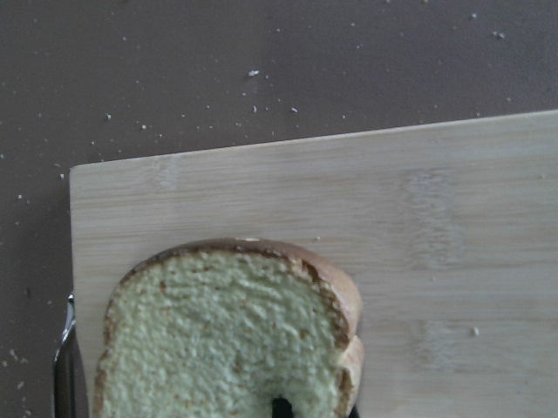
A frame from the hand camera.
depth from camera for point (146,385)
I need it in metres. Depth: 0.161 m.
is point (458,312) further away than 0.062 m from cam Yes
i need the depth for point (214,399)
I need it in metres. That's 0.153 m.
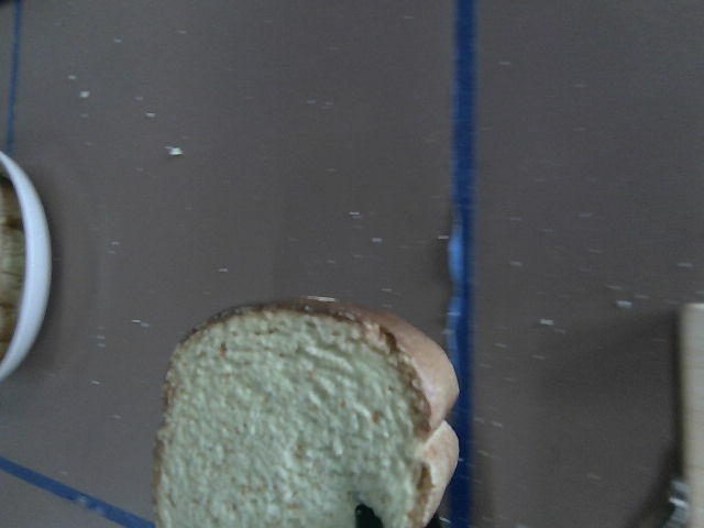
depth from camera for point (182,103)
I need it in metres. Depth: 0.350 m.
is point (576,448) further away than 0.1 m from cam Yes
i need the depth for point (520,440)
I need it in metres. That's 0.218 m.
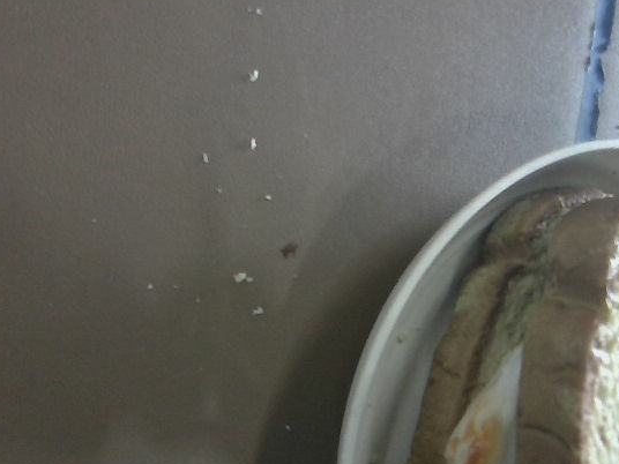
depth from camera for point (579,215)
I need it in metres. Depth: 0.147 m.
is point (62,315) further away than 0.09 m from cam Yes
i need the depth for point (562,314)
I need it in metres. That's 0.134 m.
